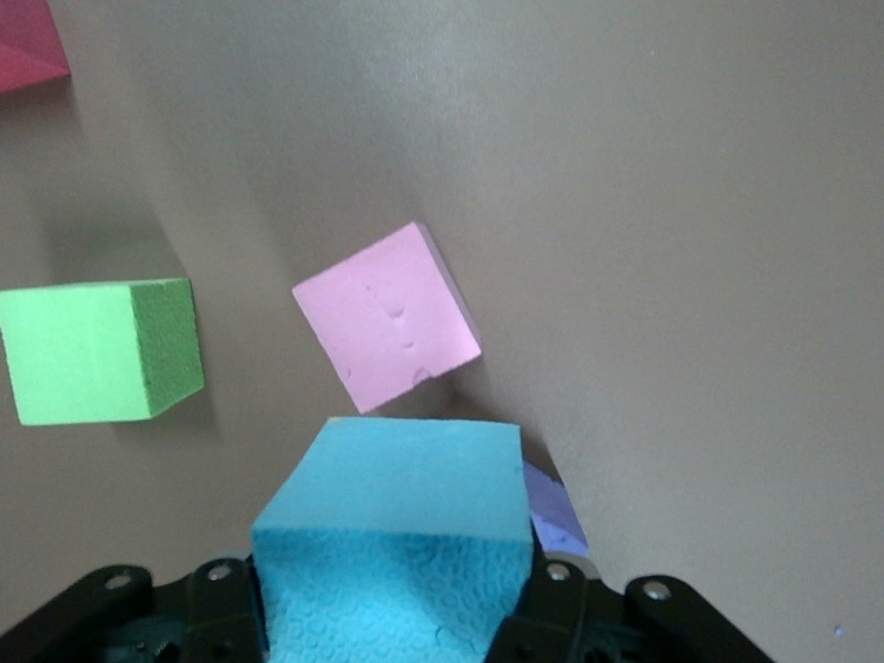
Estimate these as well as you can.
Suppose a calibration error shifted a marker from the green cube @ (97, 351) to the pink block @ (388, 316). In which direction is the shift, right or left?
right
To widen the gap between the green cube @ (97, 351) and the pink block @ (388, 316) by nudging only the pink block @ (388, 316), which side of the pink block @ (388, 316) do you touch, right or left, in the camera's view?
left
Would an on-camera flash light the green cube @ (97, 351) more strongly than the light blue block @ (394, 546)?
no
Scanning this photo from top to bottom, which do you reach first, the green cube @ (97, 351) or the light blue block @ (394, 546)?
the green cube
